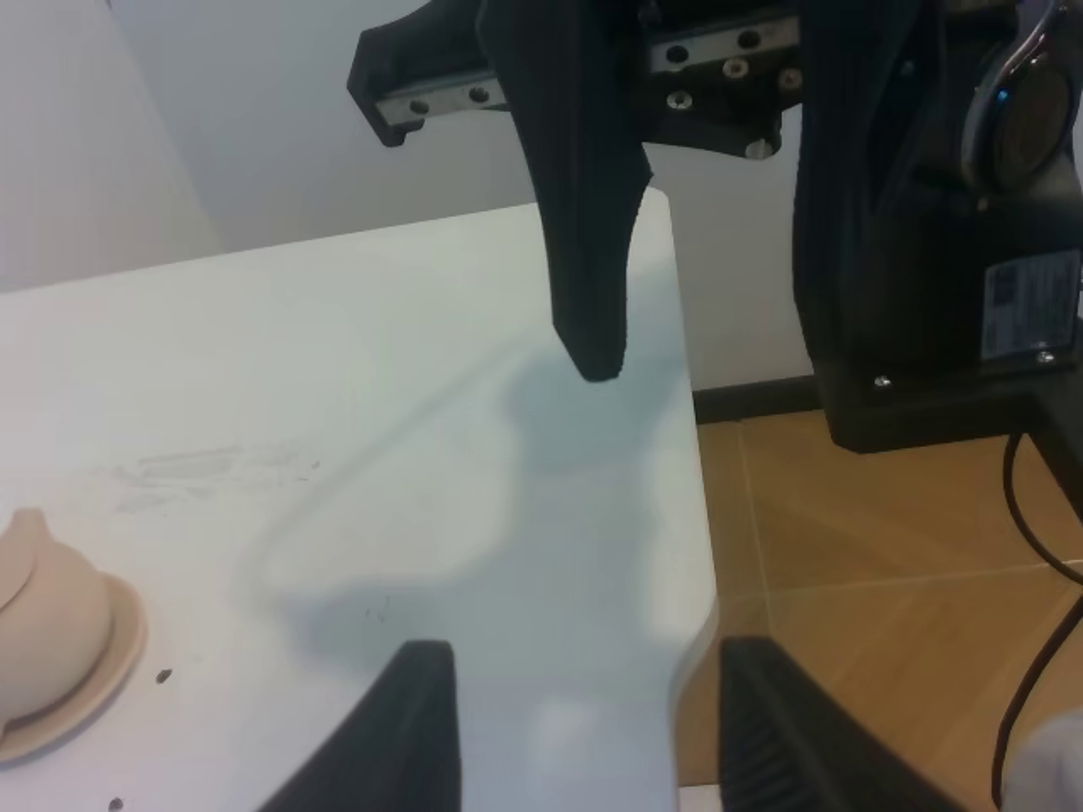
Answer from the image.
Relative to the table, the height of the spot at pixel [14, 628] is 6 centimetres.
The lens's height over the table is 33 centimetres.
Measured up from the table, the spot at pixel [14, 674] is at 4 centimetres.
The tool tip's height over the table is 22 centimetres.
